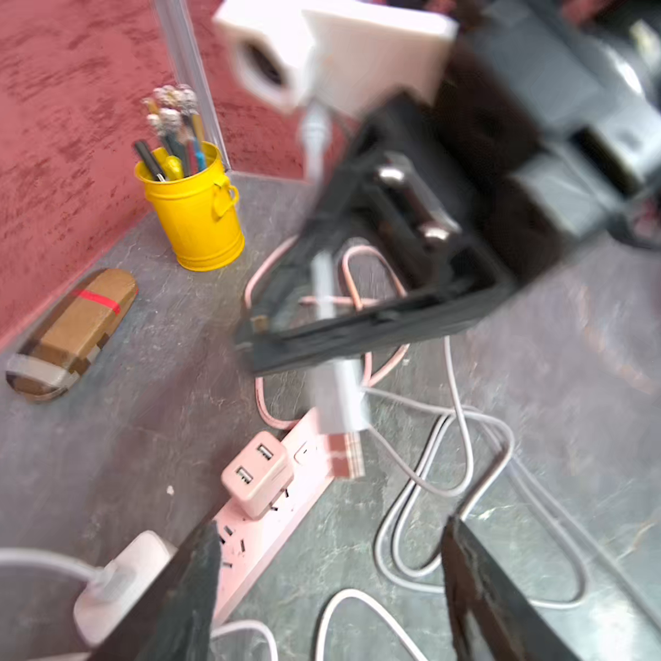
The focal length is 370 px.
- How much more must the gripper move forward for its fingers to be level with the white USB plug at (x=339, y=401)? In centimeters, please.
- approximately 3.2 cm
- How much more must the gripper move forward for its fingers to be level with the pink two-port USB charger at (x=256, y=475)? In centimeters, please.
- approximately 10.8 cm
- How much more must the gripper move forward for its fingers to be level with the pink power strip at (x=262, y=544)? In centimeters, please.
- approximately 10.0 cm
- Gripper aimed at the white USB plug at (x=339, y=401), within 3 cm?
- yes
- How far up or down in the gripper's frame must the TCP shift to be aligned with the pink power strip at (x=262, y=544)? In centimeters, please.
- down 14.8 cm
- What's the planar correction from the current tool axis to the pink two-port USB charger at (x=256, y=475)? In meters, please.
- left 0.046 m, down 0.096 m
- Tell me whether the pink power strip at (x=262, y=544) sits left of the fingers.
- yes
